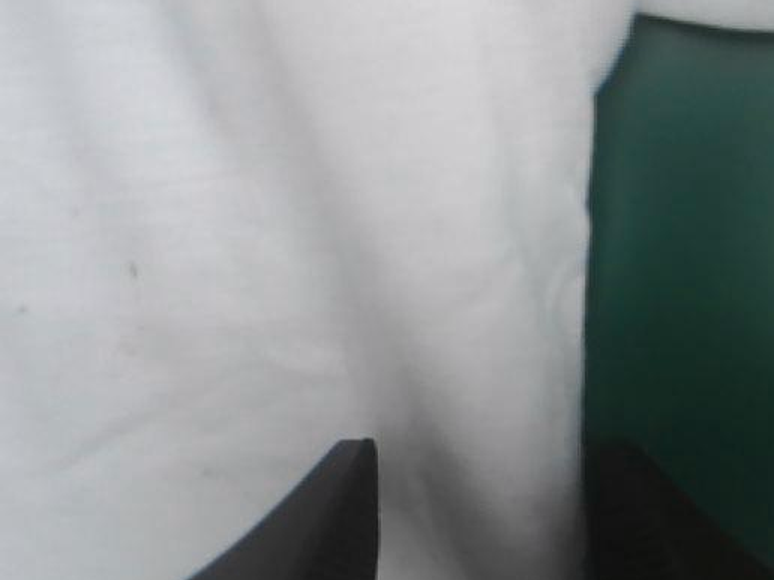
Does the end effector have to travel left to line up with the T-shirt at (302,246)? Yes.
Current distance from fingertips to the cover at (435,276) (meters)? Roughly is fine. 0.04
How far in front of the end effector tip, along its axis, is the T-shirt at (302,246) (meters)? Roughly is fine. 0.02
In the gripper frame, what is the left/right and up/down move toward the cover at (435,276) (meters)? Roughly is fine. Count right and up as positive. -0.01, 0.04
